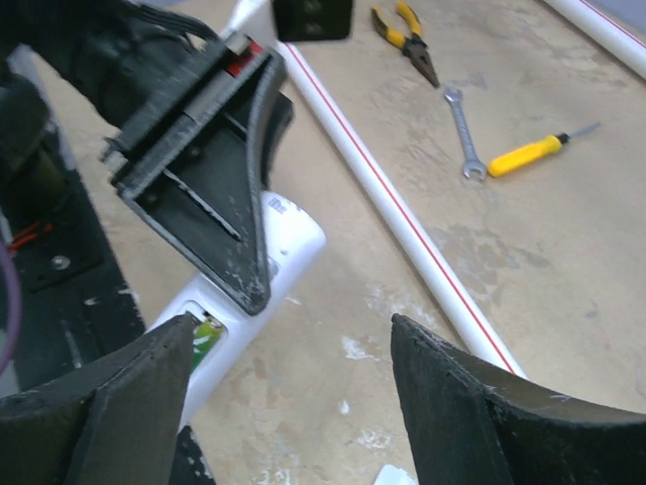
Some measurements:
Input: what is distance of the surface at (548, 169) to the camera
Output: The depth is 0.467 m.
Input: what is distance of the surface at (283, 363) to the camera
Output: The depth is 0.353 m.
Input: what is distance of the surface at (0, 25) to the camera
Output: The depth is 0.218 m.
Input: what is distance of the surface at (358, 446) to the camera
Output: The depth is 0.323 m.
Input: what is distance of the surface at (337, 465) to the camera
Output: The depth is 0.315 m.
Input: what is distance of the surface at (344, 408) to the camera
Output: The depth is 0.336 m.
